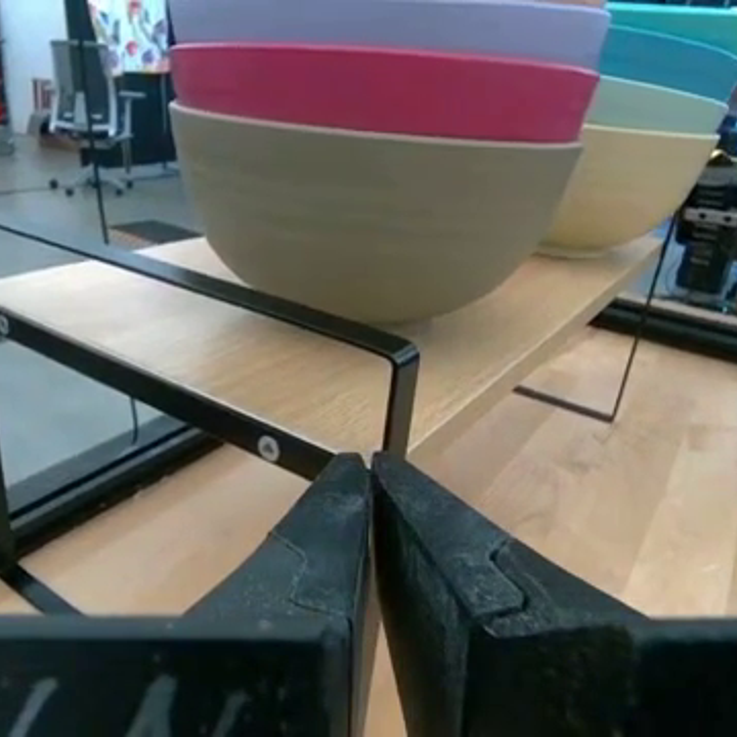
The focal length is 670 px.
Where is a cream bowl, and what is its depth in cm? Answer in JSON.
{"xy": [371, 224], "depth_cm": 20.0}
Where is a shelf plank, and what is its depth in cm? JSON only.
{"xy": [297, 379], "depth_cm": 21.5}
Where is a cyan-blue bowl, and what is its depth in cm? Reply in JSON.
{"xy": [647, 58], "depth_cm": 32.6}
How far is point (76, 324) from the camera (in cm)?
24.7
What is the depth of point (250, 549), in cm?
35.6
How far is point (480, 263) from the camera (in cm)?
22.1
